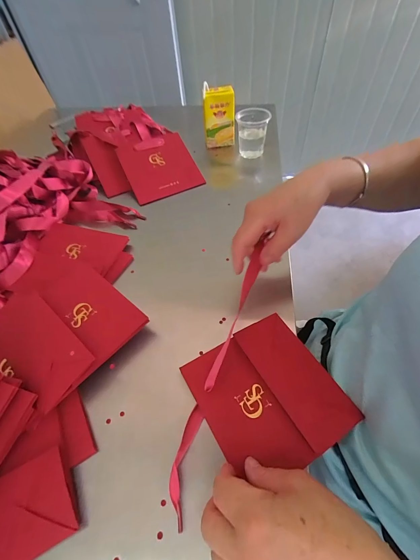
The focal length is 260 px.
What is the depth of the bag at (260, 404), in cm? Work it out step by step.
Opposite edges: (234, 333), (314, 460)
True size ≈ 15.8 cm
Apparent size = √((314 − 234)² + (460 − 333)²) = 150 px
Distance = focal length × true size ÷ apparent size = 260 × 15.8 ÷ 150 = 27.4 cm
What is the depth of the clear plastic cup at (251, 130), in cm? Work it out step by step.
Opposite edges: (253, 107), (253, 158)
True size ≈ 11.3 cm
Apparent size = 158 − 107 = 51 px
Distance = focal length × true size ÷ apparent size = 260 × 11.3 ÷ 51 = 57.6 cm
